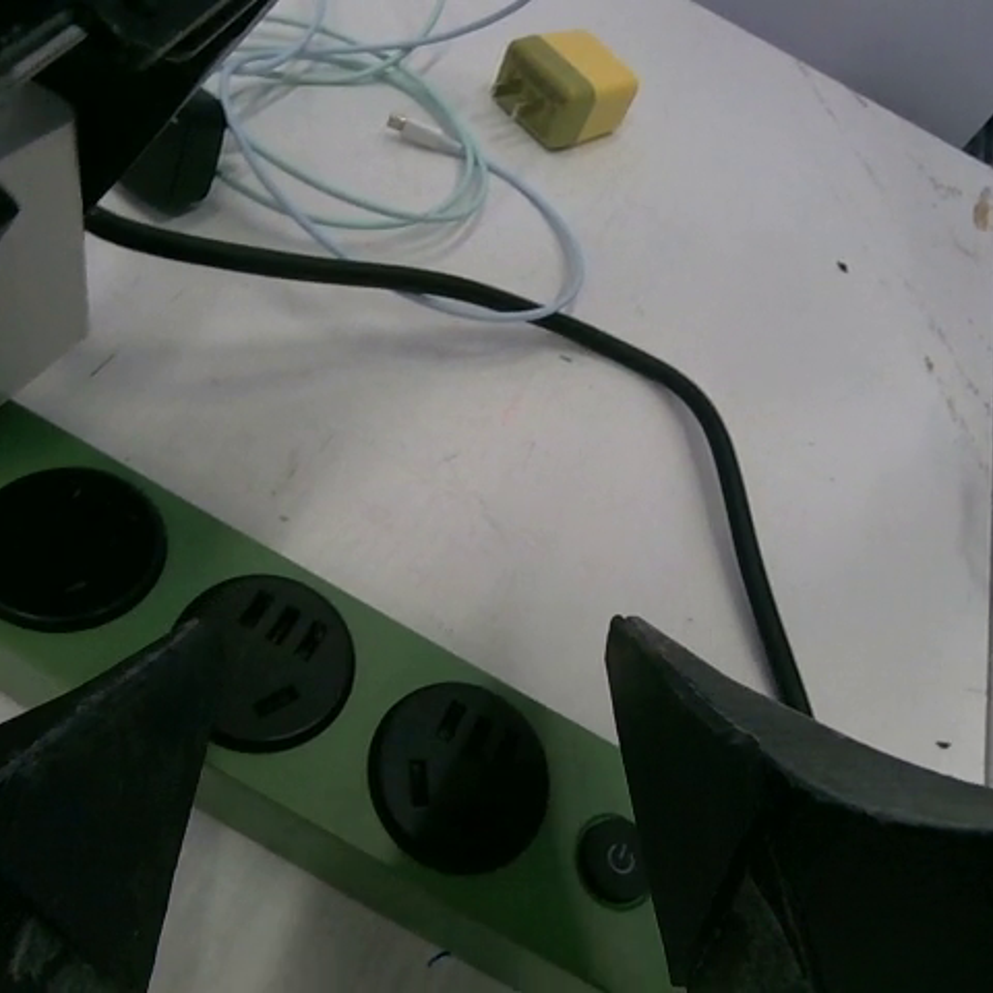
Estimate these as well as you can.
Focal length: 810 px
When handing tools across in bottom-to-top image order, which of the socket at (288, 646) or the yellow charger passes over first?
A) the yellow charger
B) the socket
B)
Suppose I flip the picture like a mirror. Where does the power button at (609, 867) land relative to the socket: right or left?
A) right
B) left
B)
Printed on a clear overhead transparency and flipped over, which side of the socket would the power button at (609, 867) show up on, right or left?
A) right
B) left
B)
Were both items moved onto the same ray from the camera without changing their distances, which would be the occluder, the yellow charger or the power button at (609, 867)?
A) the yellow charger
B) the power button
B)
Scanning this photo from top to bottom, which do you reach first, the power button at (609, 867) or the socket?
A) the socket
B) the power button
A)
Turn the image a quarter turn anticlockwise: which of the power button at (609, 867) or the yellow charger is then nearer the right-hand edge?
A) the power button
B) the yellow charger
A)
